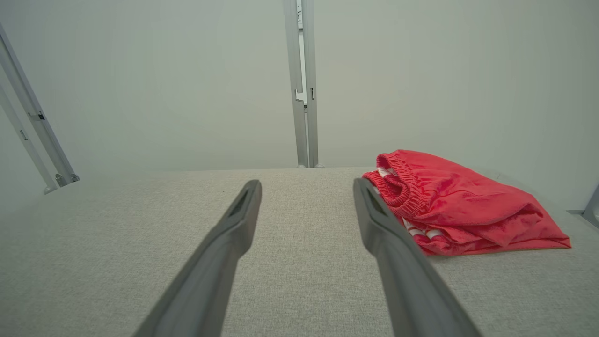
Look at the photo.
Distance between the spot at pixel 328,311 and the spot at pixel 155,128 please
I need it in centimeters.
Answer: approx 86.3 cm
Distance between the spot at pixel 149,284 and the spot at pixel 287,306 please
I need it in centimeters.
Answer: approx 16.5 cm
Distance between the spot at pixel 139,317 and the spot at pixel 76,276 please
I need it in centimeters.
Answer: approx 12.9 cm
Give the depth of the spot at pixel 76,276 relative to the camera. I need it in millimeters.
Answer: Depth: 279 mm.
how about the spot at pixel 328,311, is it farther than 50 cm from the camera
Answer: no
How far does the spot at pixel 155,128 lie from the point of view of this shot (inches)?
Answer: The depth is 32.5 in.
